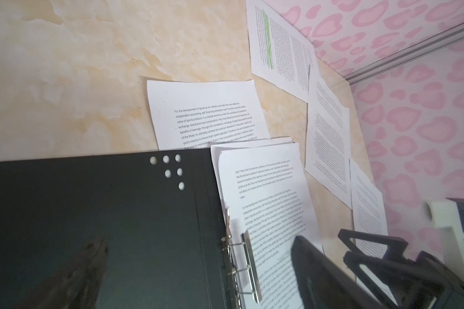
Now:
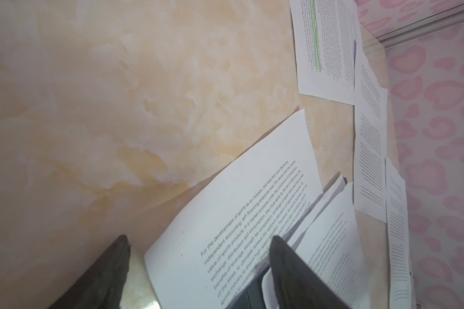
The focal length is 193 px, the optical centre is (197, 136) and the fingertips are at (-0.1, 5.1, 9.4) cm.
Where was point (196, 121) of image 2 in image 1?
[180, 55]
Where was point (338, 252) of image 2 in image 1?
[283, 184]
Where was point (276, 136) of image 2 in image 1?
[230, 85]
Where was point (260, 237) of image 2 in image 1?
[213, 129]
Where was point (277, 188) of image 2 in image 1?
[229, 113]
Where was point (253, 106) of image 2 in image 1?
[215, 64]
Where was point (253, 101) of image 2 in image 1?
[215, 62]
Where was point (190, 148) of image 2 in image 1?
[175, 64]
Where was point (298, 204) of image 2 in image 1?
[246, 131]
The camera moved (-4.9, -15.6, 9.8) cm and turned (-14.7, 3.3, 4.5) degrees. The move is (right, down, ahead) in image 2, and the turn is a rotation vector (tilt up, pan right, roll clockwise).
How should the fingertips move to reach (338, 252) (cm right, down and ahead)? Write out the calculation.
Match in image 1: (283, 184)
Lens distortion: small
Corrected for the turn = (283, 184) rotated by (14.7, -3.3, -4.5) degrees = (269, 127)
Parallax in y = 127 - 252 = -125 px
Pixels from centre = 127 - 136 = -9 px
Depth = (focal length * move down - pixels from centre * move ahead) / parallax = (193 * (-15.6) - (-9) * 9.8) / (-125) = (-3010.8 - (-88.2)) / (-125) = -2922.6 / (-125) = 23.4 cm
Right of the camera: about 17.1 cm
Down from the camera: about 13.1 cm
Offset = (right, down, depth) - fingertips = (17.1, 13.1, 23.4) - (-0.1, 5.1, 9.4) = (17.2, 8.0, 14.0) cm
Between the fingers? no
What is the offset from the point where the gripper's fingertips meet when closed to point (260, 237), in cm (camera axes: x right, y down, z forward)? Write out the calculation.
Match in image 1: (213, 129)
Lens distortion: small
Corrected for the turn = (213, 129) rotated by (14.7, -3.3, -4.5) degrees = (200, 77)
Parallax in y = 77 - 237 = -160 px
Pixels from centre = 77 - 136 = -59 px
Depth = (focal length * move down - pixels from centre * move ahead) / parallax = (193 * (-15.6) - (-59) * 9.8) / (-160) = (-3010.8 - (-578.2)) / (-160) = -2432.6 / (-160) = 15.2 cm
Right of the camera: about 5.0 cm
Down from the camera: about 7.4 cm
Offset = (right, down, depth) - fingertips = (5.0, 7.4, 15.2) - (-0.1, 5.1, 9.4) = (5.1, 2.3, 5.8) cm
Between the fingers? no
